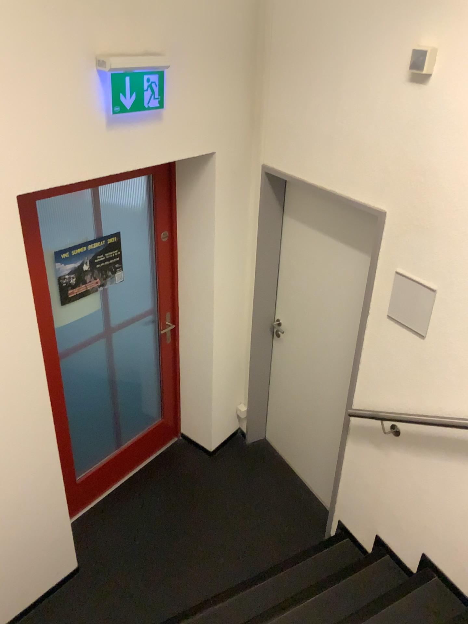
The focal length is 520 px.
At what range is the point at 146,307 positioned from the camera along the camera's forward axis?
418 cm

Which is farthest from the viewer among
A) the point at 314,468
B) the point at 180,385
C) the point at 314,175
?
the point at 180,385

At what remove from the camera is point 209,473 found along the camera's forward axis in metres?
3.56

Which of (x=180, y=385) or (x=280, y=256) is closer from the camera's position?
(x=280, y=256)

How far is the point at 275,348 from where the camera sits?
138 inches

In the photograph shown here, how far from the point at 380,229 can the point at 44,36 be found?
1.49m

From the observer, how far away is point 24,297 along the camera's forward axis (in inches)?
81.5

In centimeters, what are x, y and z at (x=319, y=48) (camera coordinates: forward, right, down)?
(233, 39, -115)

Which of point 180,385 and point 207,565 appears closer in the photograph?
point 207,565

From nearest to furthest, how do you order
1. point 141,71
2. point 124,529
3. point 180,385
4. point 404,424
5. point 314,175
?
point 141,71 < point 404,424 < point 314,175 < point 124,529 < point 180,385

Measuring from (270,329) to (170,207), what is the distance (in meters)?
1.04

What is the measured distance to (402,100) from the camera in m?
1.98

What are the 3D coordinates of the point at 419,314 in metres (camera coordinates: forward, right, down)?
(2.12, 0.76, 0.04)

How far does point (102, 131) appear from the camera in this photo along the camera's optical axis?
2.12 meters

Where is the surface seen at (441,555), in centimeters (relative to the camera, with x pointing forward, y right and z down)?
(230, 92, 111)

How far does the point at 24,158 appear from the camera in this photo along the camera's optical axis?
188 centimetres

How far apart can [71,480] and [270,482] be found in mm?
1290

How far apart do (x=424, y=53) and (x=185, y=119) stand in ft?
3.62

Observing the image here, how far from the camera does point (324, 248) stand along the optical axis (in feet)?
9.27

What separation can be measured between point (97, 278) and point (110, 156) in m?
0.82

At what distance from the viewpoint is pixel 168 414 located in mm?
3748

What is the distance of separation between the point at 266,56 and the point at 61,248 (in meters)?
1.42

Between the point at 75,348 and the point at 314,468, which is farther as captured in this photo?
the point at 314,468
